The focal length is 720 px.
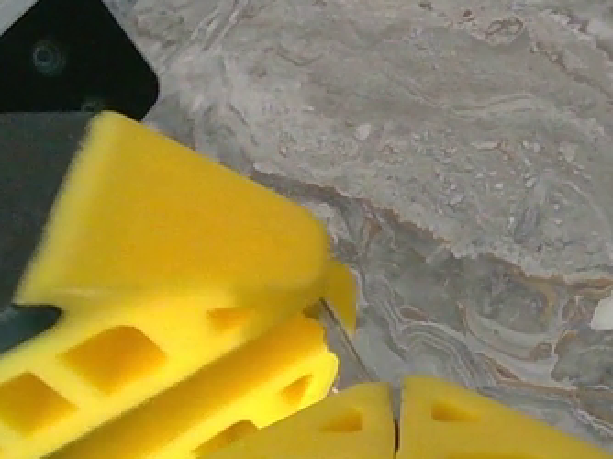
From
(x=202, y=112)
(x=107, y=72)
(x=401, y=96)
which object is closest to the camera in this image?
(x=107, y=72)

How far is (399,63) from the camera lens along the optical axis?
15.43 inches

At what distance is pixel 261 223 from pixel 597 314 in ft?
0.655

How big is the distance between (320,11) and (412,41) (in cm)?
9.6

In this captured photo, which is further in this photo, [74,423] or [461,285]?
[461,285]

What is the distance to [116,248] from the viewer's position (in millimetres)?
94

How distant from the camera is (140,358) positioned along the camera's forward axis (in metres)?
0.103

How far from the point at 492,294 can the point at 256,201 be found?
212 mm

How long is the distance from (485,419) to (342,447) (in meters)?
0.016

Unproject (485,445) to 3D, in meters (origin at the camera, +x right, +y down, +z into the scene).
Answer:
(0.018, 0.022, 0.074)

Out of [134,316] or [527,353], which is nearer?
[134,316]

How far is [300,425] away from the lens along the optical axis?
0.270 feet

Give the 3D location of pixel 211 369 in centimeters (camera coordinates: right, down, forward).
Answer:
(-1.4, 2.1, 11.7)

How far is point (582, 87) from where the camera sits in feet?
0.994

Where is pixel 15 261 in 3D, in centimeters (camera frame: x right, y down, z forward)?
(-3.5, 0.4, 9.3)

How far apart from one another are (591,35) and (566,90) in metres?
0.029

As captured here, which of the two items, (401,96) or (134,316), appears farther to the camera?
(401,96)

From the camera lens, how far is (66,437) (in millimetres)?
104

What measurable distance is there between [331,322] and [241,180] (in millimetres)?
26

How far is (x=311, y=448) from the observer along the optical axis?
0.251 feet

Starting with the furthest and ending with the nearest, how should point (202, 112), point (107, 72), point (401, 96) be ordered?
1. point (202, 112)
2. point (401, 96)
3. point (107, 72)

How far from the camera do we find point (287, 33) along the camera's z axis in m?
0.482

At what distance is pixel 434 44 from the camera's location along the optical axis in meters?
0.379
